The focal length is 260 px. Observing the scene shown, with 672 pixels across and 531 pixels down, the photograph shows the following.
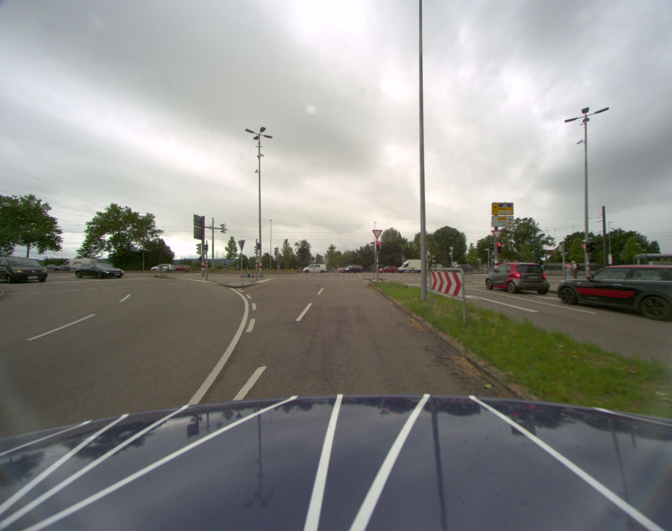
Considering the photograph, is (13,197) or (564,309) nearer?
(564,309)

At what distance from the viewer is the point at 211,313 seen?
898 centimetres

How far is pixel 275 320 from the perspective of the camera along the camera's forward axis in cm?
763

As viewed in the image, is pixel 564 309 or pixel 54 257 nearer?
pixel 564 309

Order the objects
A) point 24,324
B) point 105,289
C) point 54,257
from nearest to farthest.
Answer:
point 24,324
point 105,289
point 54,257

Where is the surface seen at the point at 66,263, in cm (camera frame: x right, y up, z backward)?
(-5111, 40, -4973)

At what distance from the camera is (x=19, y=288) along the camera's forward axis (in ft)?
56.9

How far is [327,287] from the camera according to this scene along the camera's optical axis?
55.2ft

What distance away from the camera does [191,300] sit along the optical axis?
12.2 metres

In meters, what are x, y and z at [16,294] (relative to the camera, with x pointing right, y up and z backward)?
(-18.22, -1.64, -14.98)

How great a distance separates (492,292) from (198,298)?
1498cm

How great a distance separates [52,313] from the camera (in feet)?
31.2

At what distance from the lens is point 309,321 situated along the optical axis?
7494mm

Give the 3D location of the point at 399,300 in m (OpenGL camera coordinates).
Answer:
(2.34, -1.30, -9.41)

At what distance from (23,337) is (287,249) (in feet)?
181

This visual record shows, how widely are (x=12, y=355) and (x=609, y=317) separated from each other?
14.4m

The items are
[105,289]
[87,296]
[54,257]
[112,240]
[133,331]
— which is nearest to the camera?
[133,331]

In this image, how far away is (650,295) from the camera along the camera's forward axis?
257 inches

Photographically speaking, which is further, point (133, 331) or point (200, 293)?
point (200, 293)

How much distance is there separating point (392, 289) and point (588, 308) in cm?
772

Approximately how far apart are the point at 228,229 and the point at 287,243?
31.3 metres

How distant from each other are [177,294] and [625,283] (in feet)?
61.1

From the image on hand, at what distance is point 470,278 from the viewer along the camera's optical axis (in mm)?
25493
